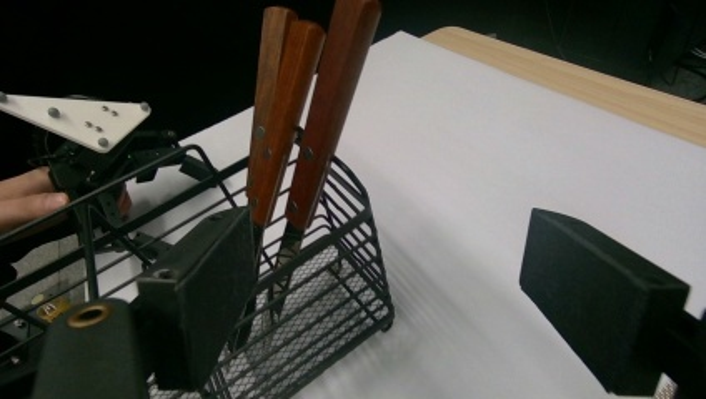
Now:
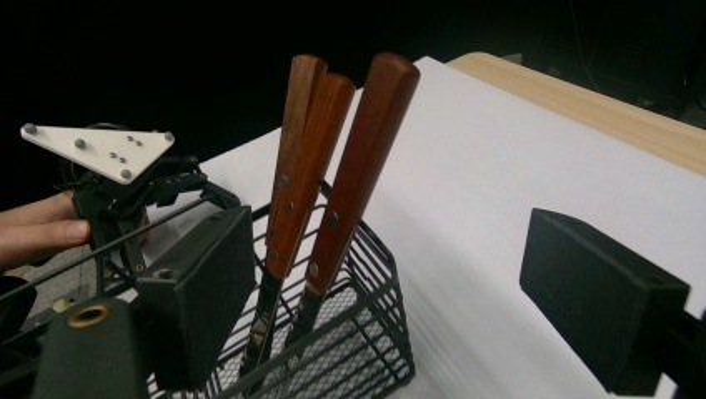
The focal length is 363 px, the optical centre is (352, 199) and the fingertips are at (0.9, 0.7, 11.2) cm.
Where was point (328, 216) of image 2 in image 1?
[304, 152]
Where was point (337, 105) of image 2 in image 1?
[307, 50]
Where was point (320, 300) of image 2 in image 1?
[298, 237]
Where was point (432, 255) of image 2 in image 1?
[410, 214]
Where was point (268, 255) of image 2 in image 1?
[249, 203]
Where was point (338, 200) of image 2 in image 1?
[312, 135]
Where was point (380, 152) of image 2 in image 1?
[348, 82]
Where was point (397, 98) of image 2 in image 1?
[360, 28]
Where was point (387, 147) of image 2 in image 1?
[355, 76]
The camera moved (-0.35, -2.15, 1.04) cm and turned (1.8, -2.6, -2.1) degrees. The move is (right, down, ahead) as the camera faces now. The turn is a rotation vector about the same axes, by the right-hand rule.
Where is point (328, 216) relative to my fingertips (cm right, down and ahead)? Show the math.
In image 1: (304, 152)
Lens distortion: small
Corrected for the turn = (304, 152) rotated by (-1.8, 2.6, 2.1) degrees = (322, 162)
Shift in y = 162 - 216 = -54 px
Pixels from centre = 162 - 199 = -37 px
Depth = (focal length × move down - pixels from centre × move ahead) / shift = (363 × (-2.15) - (-37) × 1.04) / (-54) = (-780.45 - (-38.48)) / (-54) = -741.97 / (-54) = 13.7 cm
Right of the camera = (x - centre x) × depth / focal length = (328 - 352) × 13.7 / 363 = -0.9 cm
Down from the camera = (y - centre y) × depth / focal length = (216 - 199) × 13.7 / 363 = 0.6 cm
From the fingertips = (right, down, depth) - fingertips = (-0.9, 0.6, 13.7) - (0.9, 0.7, 11.2) = (-1.8, -0.1, 2.5) cm
Would the fingertips close on that exact spot? no
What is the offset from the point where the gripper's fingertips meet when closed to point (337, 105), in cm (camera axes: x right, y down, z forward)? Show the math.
In image 1: (307, 50)
Lens distortion: small
Corrected for the turn = (307, 50) rotated by (-1.8, 2.6, 2.1) degrees = (329, 63)
Shift in y = 63 - 105 = -42 px
Pixels from centre = 63 - 199 = -136 px
Depth = (focal length × move down - pixels from centre × move ahead) / shift = (363 × (-2.15) - (-136) × 1.04) / (-42) = (-780.45 - (-141.44)) / (-42) = -639.01 / (-42) = 15.2 cm
Right of the camera = (x - centre x) × depth / focal length = (337 - 352) × 15.2 / 363 = -0.6 cm
Down from the camera = (y - centre y) × depth / focal length = (105 - 199) × 15.2 / 363 = -3.9 cm
From the fingertips = (right, down, depth) - fingertips = (-0.6, -3.9, 15.2) - (0.9, 0.7, 11.2) = (-1.5, -4.6, 4.0) cm
Would the fingertips close on that exact spot? no
